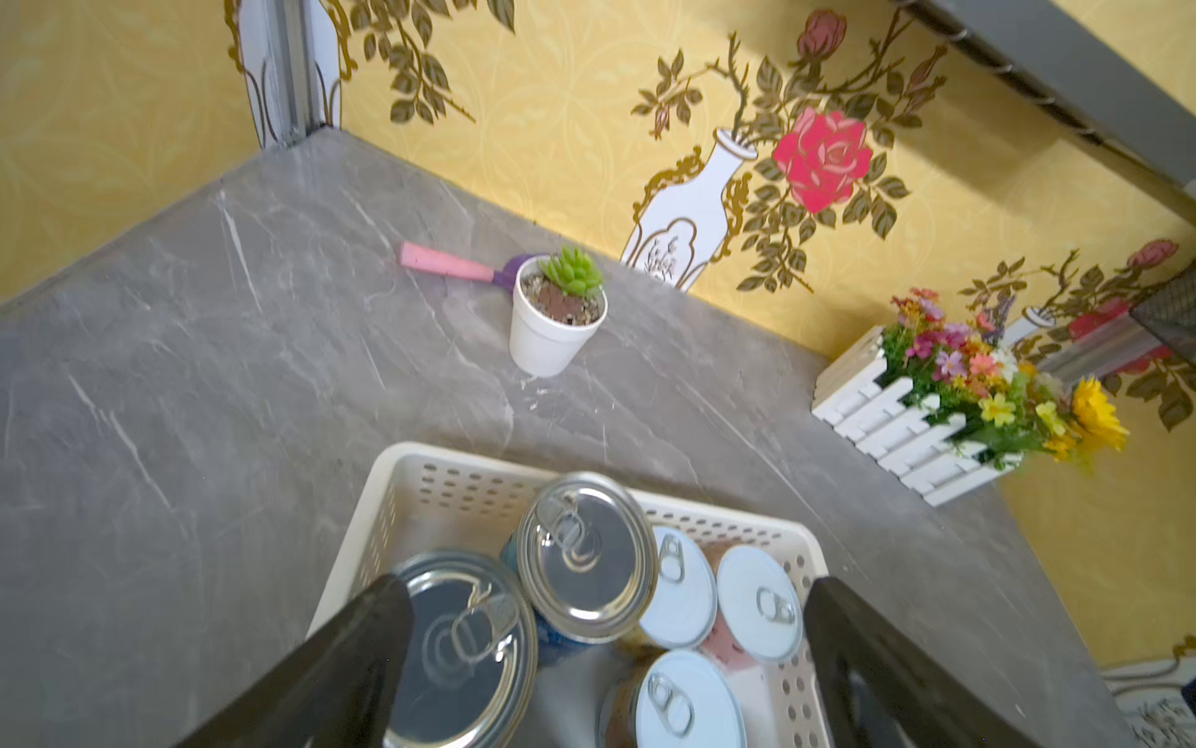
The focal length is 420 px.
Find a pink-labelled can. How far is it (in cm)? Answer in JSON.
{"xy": [757, 629], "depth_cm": 30.0}
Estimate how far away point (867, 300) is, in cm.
66.1
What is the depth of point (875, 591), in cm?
44.6
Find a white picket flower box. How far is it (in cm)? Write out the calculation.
Position in the image: (911, 447)
Opposite edges: (877, 462), (938, 399)
Span in pixels = sqrt((938 - 877)^2 + (462 - 399)^2) = 88 px
True span ≈ 11.8 cm
Distance = focal length * true span / span in pixels = 420 * 11.8 / 88 = 56.3 cm
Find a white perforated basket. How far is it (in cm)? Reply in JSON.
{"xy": [438, 497], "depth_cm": 29.8}
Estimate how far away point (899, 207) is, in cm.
56.4
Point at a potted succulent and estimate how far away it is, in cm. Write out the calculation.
Position in the image: (558, 315)
Opposite edges: (554, 374), (564, 248)
Span in pixels = sqrt((564 - 554)^2 + (374 - 248)^2) = 126 px
True span ≈ 12.0 cm
Distance = focal length * true span / span in pixels = 420 * 12.0 / 126 = 40.0 cm
